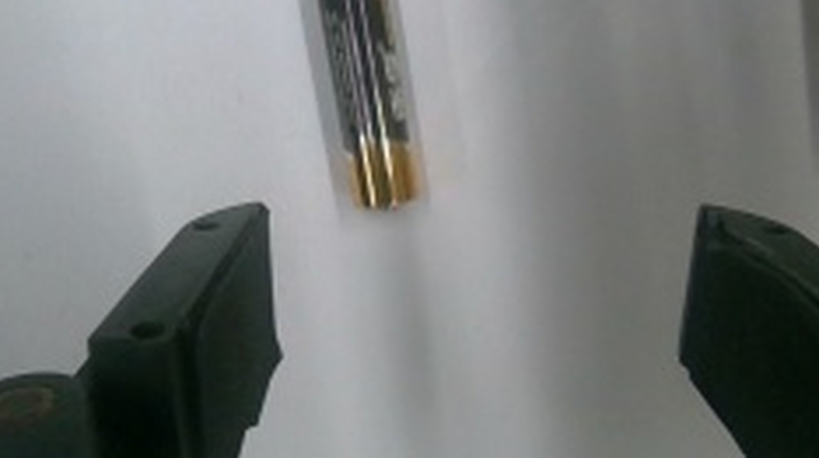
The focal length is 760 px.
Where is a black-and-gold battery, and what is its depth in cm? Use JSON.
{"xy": [362, 22], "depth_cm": 15.1}
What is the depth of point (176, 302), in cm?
7.8
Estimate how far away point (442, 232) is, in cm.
17.4
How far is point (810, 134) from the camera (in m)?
0.178
